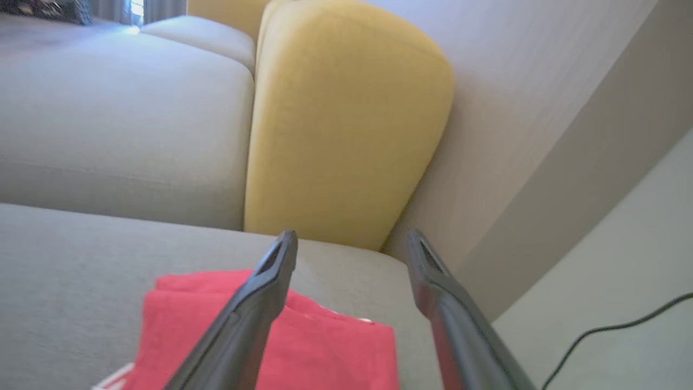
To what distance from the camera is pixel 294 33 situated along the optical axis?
36.8 centimetres

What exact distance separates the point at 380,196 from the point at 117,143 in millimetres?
475

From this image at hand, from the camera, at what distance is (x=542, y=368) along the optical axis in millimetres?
539

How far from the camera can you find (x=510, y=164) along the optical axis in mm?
372

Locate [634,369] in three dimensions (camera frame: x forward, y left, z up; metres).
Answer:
(0.398, -0.463, -0.245)

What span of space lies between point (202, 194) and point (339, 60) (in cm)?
33.6

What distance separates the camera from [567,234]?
1.533 feet

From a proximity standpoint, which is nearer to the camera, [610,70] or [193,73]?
[610,70]

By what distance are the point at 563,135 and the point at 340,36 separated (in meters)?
0.308

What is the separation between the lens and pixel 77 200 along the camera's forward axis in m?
0.404

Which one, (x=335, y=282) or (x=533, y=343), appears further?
(x=533, y=343)

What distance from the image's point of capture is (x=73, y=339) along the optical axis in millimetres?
194

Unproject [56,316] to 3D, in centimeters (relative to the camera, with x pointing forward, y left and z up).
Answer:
(20.2, 23.3, -8.0)

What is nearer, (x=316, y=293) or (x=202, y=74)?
(x=316, y=293)

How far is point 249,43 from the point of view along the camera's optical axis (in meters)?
1.813

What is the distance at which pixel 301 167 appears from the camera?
43.8 cm

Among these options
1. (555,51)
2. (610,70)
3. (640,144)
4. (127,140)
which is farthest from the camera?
(127,140)

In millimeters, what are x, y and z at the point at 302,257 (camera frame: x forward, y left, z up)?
(379, 62, -58)

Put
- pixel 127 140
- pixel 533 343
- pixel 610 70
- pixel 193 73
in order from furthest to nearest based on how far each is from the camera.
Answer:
pixel 193 73 > pixel 533 343 > pixel 127 140 > pixel 610 70

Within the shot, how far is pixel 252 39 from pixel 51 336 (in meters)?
2.488

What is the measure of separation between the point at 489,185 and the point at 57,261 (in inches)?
20.55

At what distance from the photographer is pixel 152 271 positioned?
0.268 meters

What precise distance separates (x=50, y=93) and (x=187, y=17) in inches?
67.66
